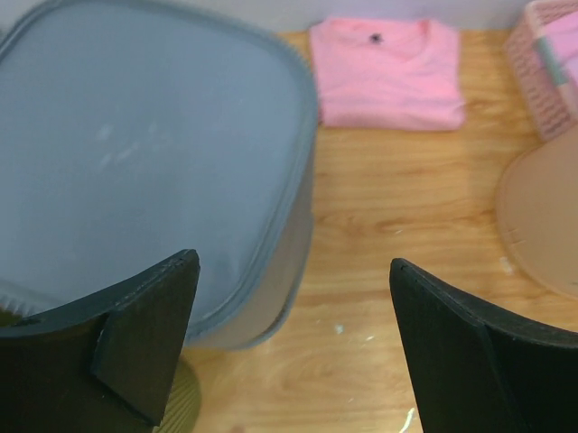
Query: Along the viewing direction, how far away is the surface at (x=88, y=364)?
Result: 7.3 cm
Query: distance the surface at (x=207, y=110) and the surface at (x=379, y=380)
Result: 39.1 cm
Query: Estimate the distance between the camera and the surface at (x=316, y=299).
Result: 46.8 cm
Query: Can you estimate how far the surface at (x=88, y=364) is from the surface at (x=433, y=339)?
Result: 8.8 cm
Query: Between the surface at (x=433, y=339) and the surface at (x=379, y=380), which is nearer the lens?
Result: the surface at (x=433, y=339)
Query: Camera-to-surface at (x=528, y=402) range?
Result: 6.2 cm
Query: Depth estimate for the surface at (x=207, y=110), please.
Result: 20.9 cm
